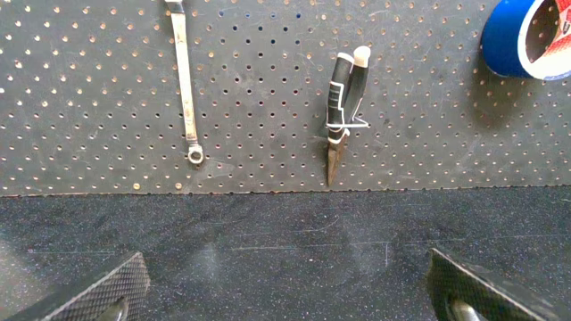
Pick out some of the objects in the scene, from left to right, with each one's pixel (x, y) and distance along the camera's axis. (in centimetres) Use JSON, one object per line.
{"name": "metal wrench", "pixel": [195, 154], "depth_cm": 35.3}
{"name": "black handled pliers", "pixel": [348, 82], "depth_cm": 31.3}
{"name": "blue tape roll", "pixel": [502, 38], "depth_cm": 29.1}

